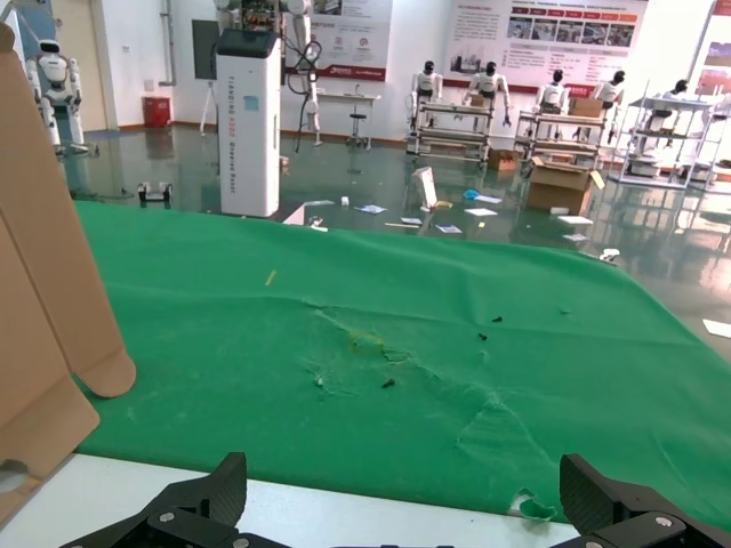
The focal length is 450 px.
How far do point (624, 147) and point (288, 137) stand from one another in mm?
4335

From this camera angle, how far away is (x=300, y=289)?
591mm

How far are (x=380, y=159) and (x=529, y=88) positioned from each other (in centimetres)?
216.6

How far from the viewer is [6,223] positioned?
0.308 m

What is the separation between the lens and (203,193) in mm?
3883

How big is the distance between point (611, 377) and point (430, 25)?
681.7cm

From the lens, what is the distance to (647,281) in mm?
2789

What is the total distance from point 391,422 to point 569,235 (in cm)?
356.8

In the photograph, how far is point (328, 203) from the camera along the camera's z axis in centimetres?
393.2

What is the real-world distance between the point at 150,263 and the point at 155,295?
113 millimetres

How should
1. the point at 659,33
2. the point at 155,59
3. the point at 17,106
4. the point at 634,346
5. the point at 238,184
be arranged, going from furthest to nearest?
the point at 155,59
the point at 659,33
the point at 238,184
the point at 634,346
the point at 17,106

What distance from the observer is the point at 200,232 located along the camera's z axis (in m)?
0.768

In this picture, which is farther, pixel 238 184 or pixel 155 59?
pixel 155 59

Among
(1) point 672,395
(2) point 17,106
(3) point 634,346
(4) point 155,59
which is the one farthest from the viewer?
(4) point 155,59

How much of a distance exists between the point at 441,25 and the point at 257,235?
6503mm

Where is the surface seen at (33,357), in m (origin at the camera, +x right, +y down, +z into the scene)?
(-0.248, 0.060, 0.328)

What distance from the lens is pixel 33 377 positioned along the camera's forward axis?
0.328 m

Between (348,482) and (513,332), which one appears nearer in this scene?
(348,482)

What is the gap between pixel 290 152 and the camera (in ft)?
19.309

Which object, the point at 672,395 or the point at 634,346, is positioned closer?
the point at 672,395

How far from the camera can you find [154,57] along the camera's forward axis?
6020 millimetres

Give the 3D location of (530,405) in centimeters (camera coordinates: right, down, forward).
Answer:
(14.6, 11.6, 40.1)

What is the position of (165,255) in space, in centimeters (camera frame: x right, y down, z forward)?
(-30.4, -3.2, 66.8)
